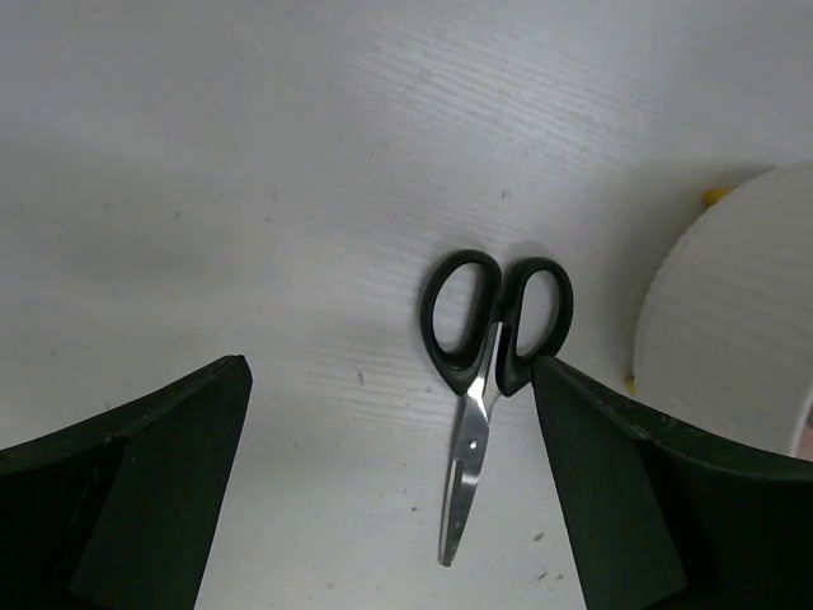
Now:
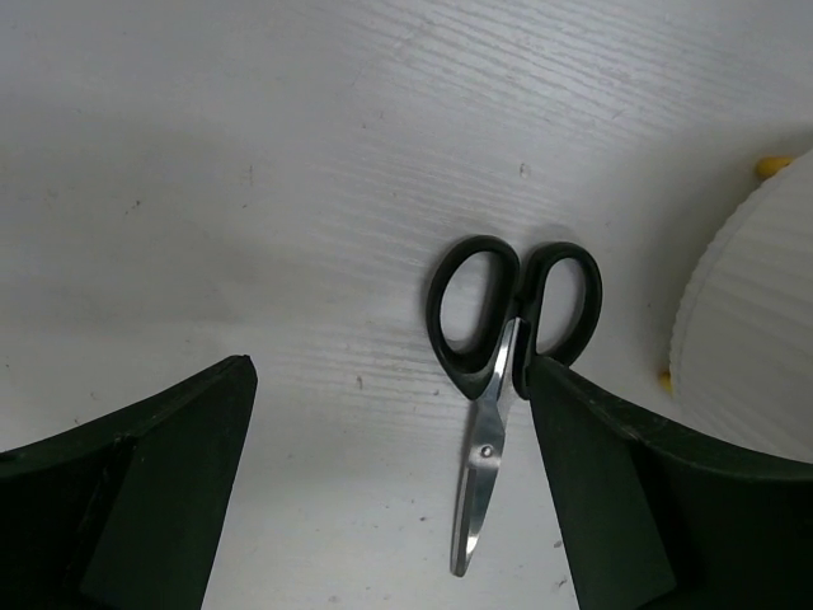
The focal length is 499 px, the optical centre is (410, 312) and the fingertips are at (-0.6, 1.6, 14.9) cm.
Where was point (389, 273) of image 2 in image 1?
[388, 280]
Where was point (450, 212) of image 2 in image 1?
[442, 229]
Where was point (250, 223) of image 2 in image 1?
[262, 237]
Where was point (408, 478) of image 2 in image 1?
[401, 469]
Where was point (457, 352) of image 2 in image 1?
[448, 352]
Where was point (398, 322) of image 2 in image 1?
[395, 324]
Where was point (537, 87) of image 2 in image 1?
[517, 126]
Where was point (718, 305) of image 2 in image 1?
[669, 311]
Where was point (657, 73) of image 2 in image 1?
[616, 117]
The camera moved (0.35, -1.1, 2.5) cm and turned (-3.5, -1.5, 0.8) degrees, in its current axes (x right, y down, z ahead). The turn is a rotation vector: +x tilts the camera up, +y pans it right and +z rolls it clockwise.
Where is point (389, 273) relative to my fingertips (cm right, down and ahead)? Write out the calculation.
In image 1: (388, 280)
Lens distortion: small
With the camera's turn undone = (388, 280) rotated by (3.5, 1.5, -0.8) degrees = (400, 249)
Disparity in y = 249 − 273 = -24 px
Pixels from centre = 249 − 312 = -63 px
Depth = (focal length × move down − pixels from centre × move ahead) / disparity = (499 × (-1.1) − (-63) × 2.5) / (-24) = (-548.9 − (-157.5)) / (-24) = -391.4 / (-24) = 16.3 cm
Right of the camera = (x − centre x) × depth / focal length = (389 − 410) × 16.3 / 499 = -0.7 cm
Down from the camera = (y − centre y) × depth / focal length = (273 − 312) × 16.3 / 499 = -1.3 cm
From the fingertips = (right, down, depth) − fingertips = (-0.7, -1.3, 16.3) − (-0.6, 1.6, 14.9) = (-0.1, -2.9, 1.4) cm
Between the fingers? no
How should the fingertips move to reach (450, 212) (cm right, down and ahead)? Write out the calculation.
In image 1: (442, 229)
Lens distortion: small
With the camera's turn undone = (442, 229) rotated by (3.5, 1.5, -0.8) degrees = (454, 197)
Disparity in y = 197 − 212 = -15 px
Pixels from centre = 197 − 312 = -115 px
Depth = (focal length × move down − pixels from centre × move ahead) / disparity = (499 × (-1.1) − (-115) × 2.5) / (-15) = (-548.9 − (-287.5)) / (-15) = -261.4 / (-15) = 17.4 cm
Right of the camera = (x − centre x) × depth / focal length = (450 − 410) × 17.4 / 499 = 1.4 cm
Down from the camera = (y − centre y) × depth / focal length = (212 − 312) × 17.4 / 499 = -3.5 cm
From the fingertips = (right, down, depth) − fingertips = (1.4, -3.5, 17.4) − (-0.6, 1.6, 14.9) = (2.0, -5.1, 2.5) cm
Between the fingers? no
